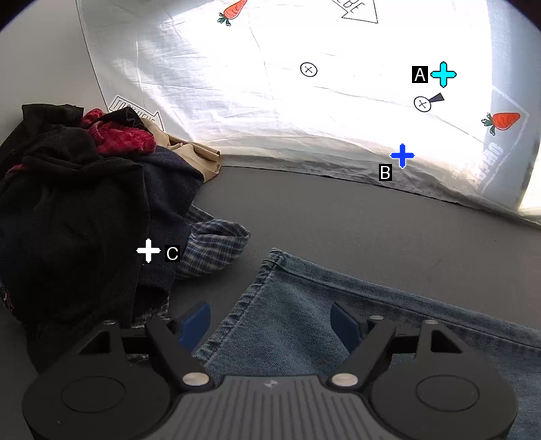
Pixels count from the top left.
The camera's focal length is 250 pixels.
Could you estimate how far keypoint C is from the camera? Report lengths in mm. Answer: 257 mm.
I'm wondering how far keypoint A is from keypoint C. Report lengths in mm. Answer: 469 mm.
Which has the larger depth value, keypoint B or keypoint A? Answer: Keypoint B.
